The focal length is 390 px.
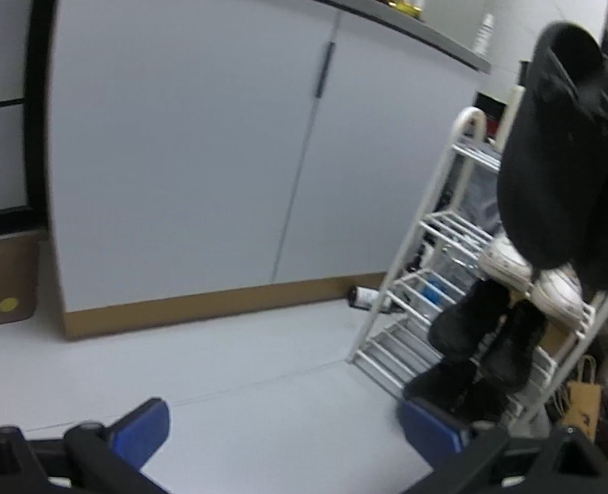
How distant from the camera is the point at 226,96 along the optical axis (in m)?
0.65

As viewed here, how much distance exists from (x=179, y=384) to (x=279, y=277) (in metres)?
0.37

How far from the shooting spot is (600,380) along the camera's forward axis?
32.68 inches

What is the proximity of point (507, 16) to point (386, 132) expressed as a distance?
117.0 cm

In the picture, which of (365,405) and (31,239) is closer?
(365,405)

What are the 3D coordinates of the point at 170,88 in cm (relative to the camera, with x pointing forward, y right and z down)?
(59.1, -22.1, -27.9)

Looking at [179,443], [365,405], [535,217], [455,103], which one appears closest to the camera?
[535,217]

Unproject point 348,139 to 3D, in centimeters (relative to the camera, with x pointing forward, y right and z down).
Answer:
(84.0, 10.1, -24.3)

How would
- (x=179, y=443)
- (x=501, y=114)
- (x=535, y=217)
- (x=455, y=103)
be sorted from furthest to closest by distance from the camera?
(x=501, y=114) → (x=455, y=103) → (x=179, y=443) → (x=535, y=217)

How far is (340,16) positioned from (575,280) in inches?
25.87

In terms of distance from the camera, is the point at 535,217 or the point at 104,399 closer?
the point at 535,217

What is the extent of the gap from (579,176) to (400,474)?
648 millimetres

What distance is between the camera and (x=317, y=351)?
92.8cm

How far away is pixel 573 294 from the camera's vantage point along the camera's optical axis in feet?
1.77

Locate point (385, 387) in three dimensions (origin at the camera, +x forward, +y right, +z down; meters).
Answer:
(0.874, 0.201, 0.335)

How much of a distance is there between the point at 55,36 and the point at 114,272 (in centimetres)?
47.8

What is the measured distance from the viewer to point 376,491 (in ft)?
2.03

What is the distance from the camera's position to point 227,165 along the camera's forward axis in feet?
2.39

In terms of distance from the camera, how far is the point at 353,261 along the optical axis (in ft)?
3.53

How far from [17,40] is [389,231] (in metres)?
1.22

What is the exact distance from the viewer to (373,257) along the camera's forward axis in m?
1.11

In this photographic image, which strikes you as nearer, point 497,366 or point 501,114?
point 497,366

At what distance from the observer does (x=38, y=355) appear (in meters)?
0.67
